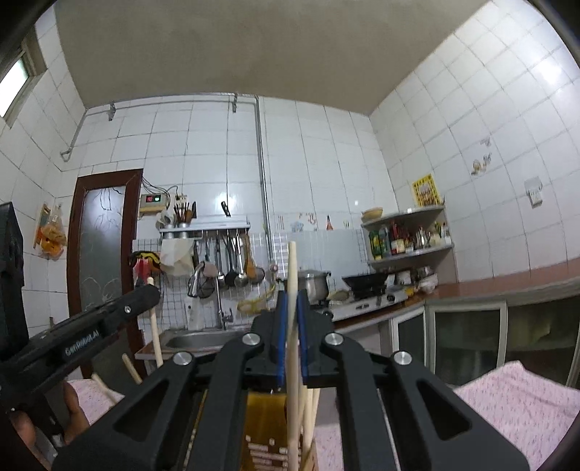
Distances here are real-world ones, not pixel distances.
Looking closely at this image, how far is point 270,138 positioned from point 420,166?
4.420ft

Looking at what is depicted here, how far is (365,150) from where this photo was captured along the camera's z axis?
207.9cm

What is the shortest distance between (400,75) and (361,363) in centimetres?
246.2

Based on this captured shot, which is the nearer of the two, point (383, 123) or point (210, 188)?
point (210, 188)

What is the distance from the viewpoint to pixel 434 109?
4.617ft

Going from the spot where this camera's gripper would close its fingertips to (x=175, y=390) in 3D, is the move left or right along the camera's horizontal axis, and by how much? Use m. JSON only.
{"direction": "left", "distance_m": 0.036}

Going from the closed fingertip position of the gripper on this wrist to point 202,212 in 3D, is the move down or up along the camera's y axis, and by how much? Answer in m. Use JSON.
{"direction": "up", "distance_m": 0.212}

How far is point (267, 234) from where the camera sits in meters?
1.511

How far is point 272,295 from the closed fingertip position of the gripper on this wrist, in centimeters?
133.9

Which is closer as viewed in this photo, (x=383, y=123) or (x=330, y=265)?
(x=330, y=265)

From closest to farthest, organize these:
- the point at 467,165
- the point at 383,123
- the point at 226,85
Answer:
the point at 467,165 → the point at 226,85 → the point at 383,123

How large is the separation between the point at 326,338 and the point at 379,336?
1194 mm

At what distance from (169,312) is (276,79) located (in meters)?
2.034

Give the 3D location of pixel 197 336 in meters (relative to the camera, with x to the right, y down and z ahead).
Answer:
(-0.493, 0.514, 1.022)

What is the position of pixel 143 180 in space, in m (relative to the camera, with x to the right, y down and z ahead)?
(-1.057, -0.415, 1.308)

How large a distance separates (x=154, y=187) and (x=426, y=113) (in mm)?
2301

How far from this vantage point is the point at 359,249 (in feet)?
5.769

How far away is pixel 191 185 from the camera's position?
1.427 metres

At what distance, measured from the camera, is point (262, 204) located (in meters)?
1.568

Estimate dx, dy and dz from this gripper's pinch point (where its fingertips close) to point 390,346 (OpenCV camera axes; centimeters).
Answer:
(53.1, 54.1, 88.2)

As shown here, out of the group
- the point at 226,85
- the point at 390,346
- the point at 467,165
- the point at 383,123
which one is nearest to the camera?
the point at 390,346

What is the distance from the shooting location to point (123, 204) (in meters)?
1.241

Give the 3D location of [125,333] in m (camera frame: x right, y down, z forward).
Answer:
(-1.075, 0.624, 1.063)

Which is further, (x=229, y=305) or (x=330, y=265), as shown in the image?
(x=330, y=265)

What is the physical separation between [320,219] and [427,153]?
1145 millimetres

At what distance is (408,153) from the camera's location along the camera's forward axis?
1.799 meters

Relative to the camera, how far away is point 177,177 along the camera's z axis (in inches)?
55.14
